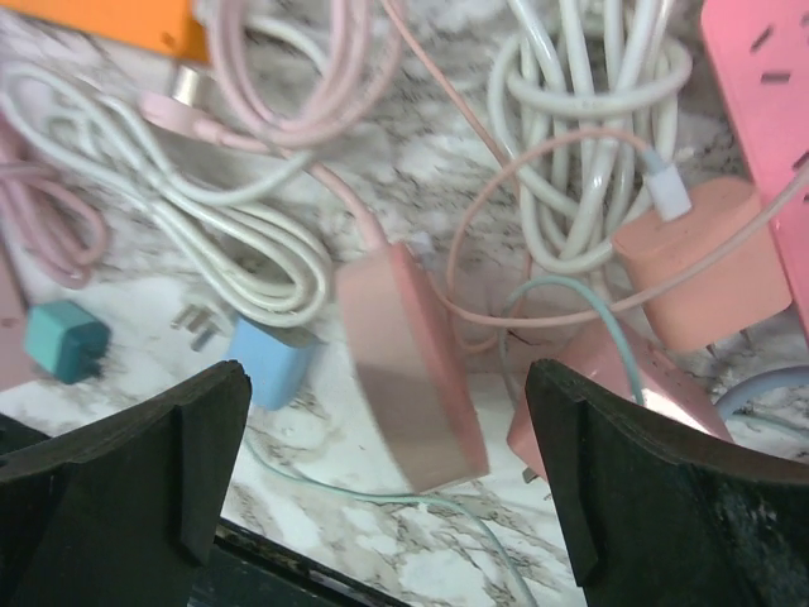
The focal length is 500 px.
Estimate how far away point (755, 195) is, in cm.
15.2
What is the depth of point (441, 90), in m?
0.23
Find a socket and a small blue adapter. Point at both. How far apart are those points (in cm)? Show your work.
Socket: at (760, 47), depth ≈ 16.0 cm
Small blue adapter: at (66, 338), depth ≈ 31.8 cm
Difference in the image plane ≈ 35.2 cm
Depth difference = 31.8 - 16.0 = 15.8 cm
Distance = √(difference in the image plane² + depth difference²) = √(35.2² + 15.8²) = 38.6 cm
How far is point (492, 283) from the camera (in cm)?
24.4
